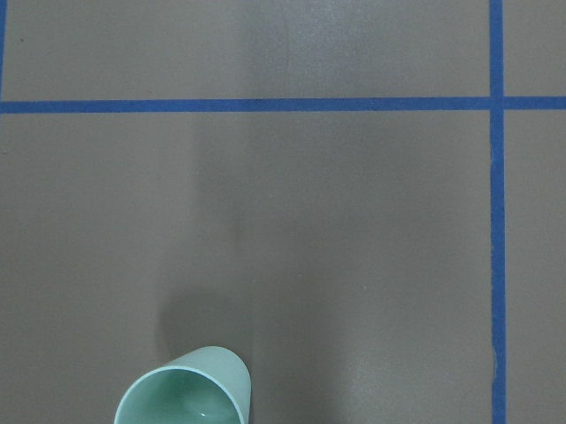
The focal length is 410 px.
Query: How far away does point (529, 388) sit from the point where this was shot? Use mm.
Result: 300 millimetres.
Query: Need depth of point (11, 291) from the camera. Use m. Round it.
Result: Around 0.33 metres.
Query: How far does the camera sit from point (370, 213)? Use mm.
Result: Its depth is about 314 millimetres.
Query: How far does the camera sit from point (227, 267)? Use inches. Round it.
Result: I'd estimate 13 inches.
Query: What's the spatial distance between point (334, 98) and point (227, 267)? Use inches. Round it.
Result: About 6 inches.
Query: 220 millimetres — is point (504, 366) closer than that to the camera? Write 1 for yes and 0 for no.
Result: 0
